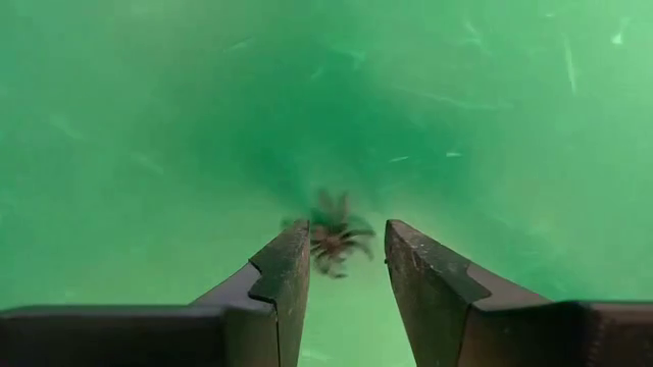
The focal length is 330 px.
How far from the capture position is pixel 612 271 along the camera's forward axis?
130 mm

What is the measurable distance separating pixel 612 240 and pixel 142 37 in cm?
18.2

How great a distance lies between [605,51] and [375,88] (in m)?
0.07

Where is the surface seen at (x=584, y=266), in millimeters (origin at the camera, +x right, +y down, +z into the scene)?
(102, 33, 129)

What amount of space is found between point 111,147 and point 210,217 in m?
0.04

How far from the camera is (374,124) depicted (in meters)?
0.11

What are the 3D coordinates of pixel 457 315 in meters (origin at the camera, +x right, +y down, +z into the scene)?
(0.025, 0.025, 0.062)

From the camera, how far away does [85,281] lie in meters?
0.13

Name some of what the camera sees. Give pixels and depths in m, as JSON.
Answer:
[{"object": "small black spider trinket", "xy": [336, 237], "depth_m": 0.126}]

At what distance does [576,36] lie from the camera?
0.10 m

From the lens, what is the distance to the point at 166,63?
105 millimetres

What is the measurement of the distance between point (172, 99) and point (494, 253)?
0.13 meters

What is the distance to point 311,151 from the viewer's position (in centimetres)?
11.6

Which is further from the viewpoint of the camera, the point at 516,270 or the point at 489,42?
the point at 516,270

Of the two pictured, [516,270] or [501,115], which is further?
[516,270]

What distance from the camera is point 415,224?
0.12 metres

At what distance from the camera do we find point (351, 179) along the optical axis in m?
0.12
